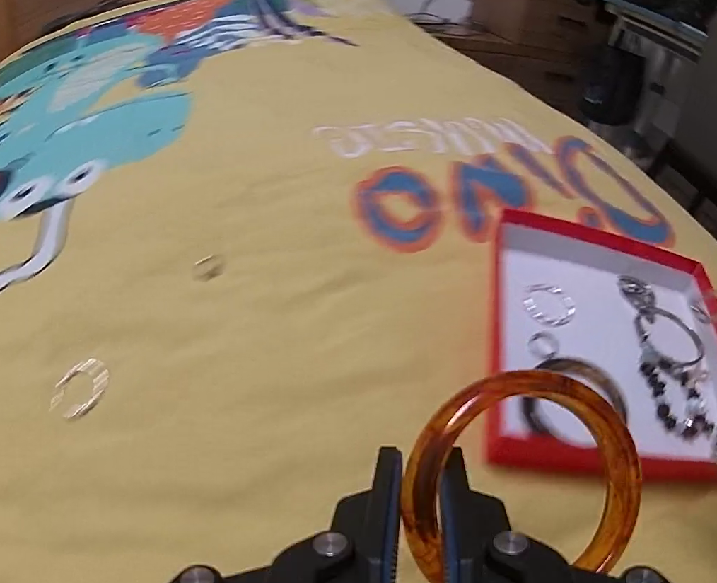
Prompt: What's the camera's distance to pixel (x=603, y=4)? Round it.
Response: I'd estimate 45 in.

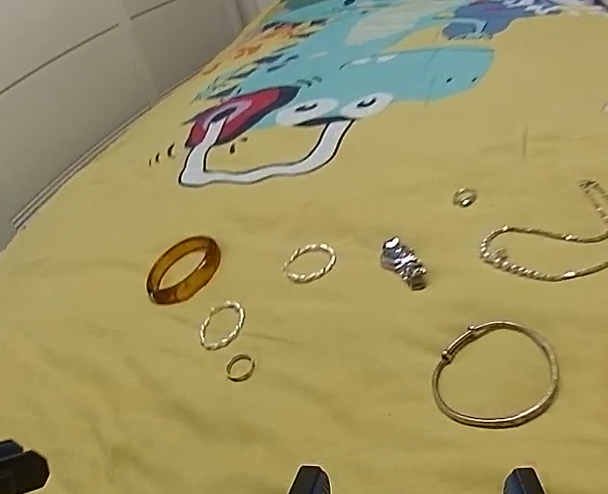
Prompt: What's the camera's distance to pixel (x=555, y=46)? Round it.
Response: I'd estimate 27 in.

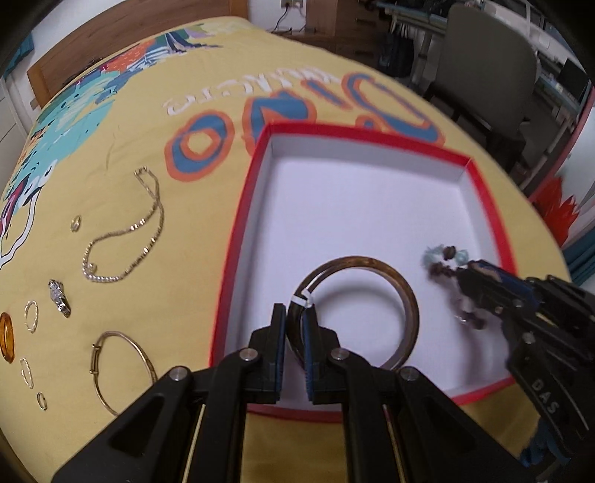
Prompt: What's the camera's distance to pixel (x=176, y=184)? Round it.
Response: I'd estimate 7 in.

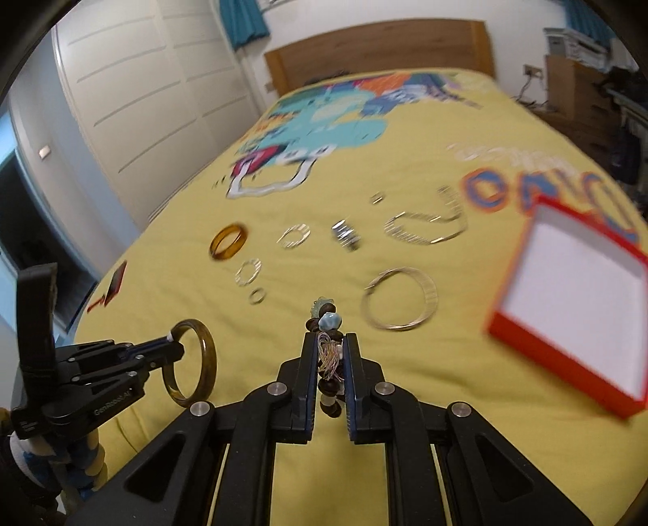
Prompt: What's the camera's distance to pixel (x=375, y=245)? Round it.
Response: I'd estimate 11 in.

